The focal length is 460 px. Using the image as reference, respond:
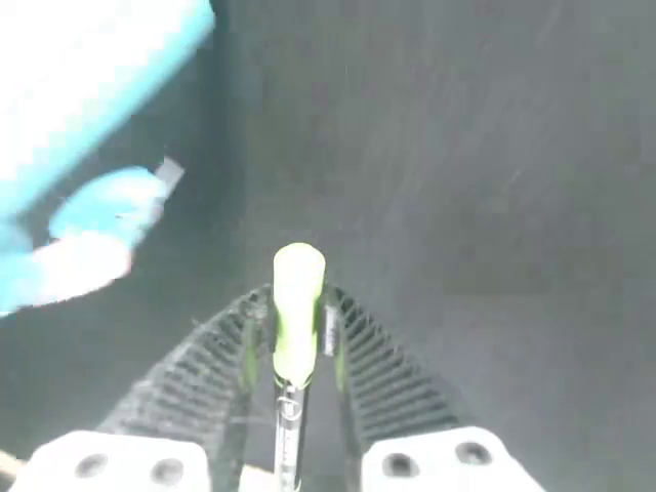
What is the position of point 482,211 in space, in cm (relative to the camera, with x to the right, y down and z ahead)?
(7.3, -1.7, 23.2)

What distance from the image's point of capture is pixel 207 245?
0.229 m

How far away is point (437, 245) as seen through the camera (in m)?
0.235

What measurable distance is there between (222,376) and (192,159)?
5.89 inches

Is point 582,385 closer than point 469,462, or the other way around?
point 469,462

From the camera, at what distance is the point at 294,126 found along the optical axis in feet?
0.718

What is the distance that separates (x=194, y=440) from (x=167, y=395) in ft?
0.044

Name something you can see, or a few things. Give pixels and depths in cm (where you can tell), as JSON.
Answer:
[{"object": "pouch", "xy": [92, 73]}, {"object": "green cap", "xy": [297, 297], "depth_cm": 12.3}]

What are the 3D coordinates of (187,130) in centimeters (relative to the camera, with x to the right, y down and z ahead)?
(-7.0, -5.4, 21.7)

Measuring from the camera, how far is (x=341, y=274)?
0.235 meters

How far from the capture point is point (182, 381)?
0.093 m

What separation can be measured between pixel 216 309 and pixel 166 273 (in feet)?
0.100

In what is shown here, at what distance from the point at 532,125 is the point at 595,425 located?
16.8cm

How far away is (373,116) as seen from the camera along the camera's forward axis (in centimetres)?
21.9

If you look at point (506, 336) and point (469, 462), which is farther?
point (506, 336)

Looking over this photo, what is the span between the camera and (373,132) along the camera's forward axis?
22.1 cm

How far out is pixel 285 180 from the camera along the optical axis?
0.735ft
